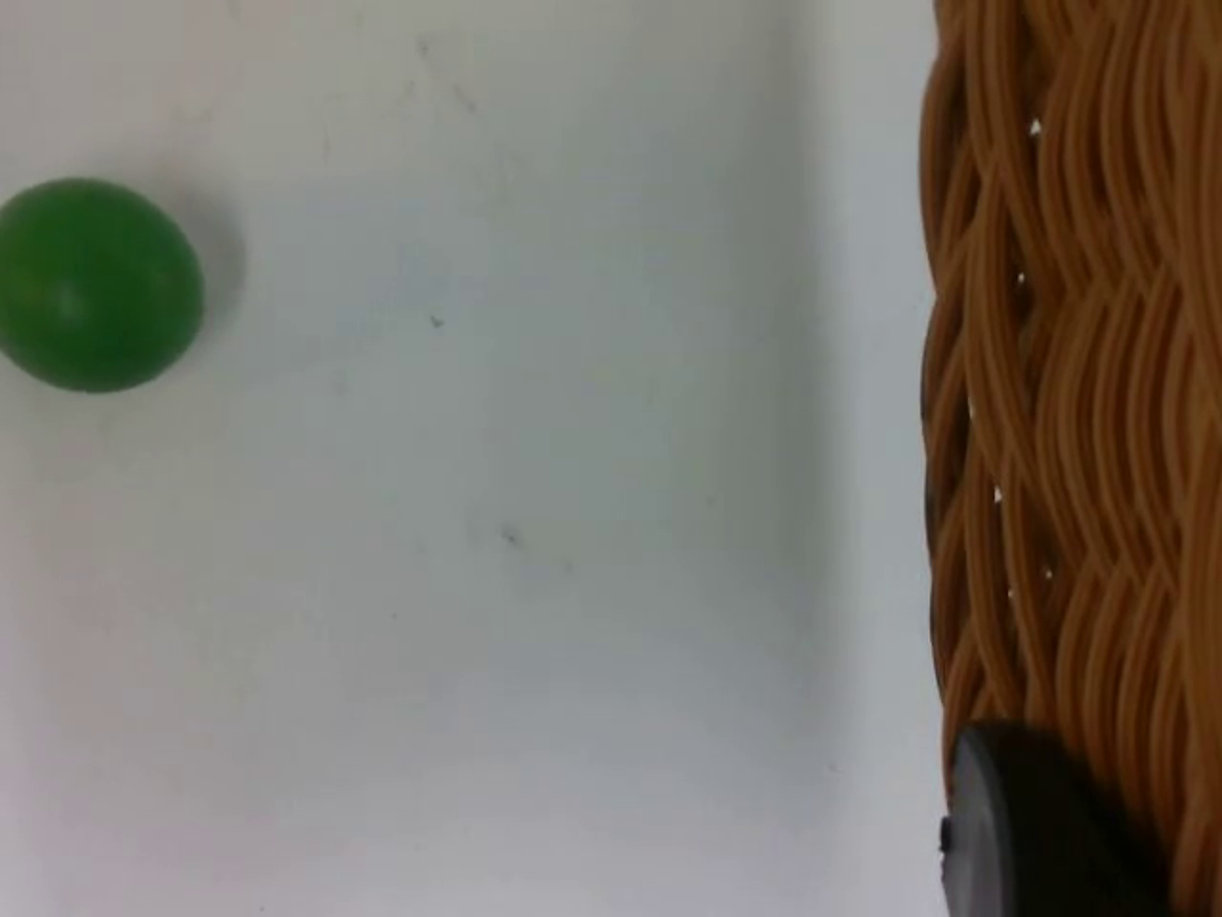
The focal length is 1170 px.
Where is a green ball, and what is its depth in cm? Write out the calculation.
Pixel: (94, 283)
Edges: (102, 180), (102, 392)
Apparent size = 392 - 180 = 212 px
Physical size ~ 4.3 cm
Distance = focal length * physical size / apparent size = 1170 * 4.3 / 212 = 23.7 cm
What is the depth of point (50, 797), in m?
0.26
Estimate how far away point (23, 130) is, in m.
0.26
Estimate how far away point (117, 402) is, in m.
0.27
